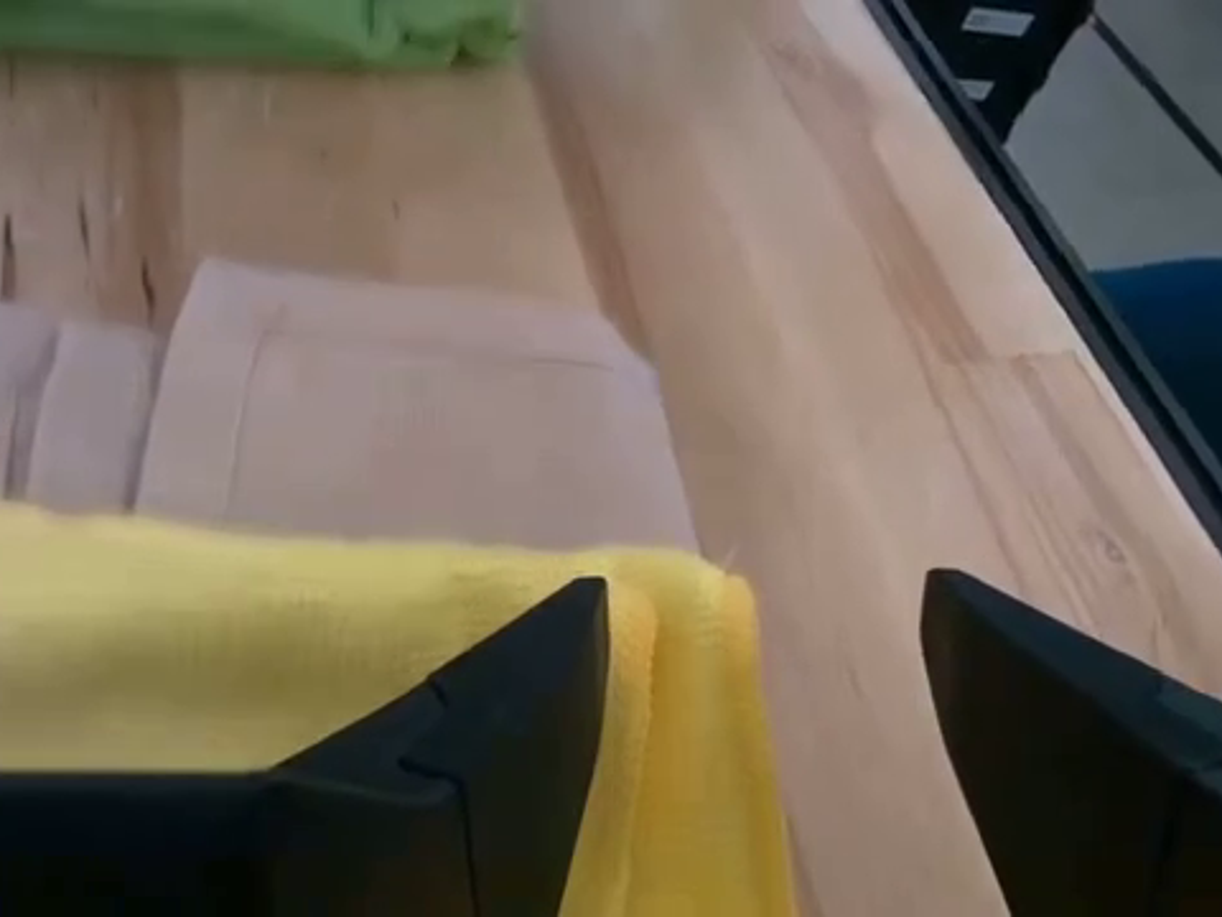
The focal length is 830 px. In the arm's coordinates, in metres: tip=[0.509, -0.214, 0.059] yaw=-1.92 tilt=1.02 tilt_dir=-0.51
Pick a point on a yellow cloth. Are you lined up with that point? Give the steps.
Yellow cloth: at (143, 615)
Going straight down, the gripper lands at: (690, 731)
Gap right in the image ≈ -0.087 m
Gap up in the image ≈ 0.005 m
Image right, in the arm's axes = (cos(yaw), sin(yaw)) = (cos(-1.92), sin(-1.92)) = (-0.342, -0.940)
Image up, in the arm's axes = (-sin(yaw), cos(yaw)) = (0.940, -0.342)
Move = gap right · image right + gap up · image up = -0.087 · (-0.342, -0.940) + 0.005 · (0.940, -0.342) = (0.034, 0.080) m
New position = tip + move = (0.509, -0.214) + (0.034, 0.080) = (0.543, -0.134) m
Length of the move = √(0.034² + 0.080²) = 0.087 m
Lined up (within 0.02 m)? 0.087 ≥ 0.02, so no
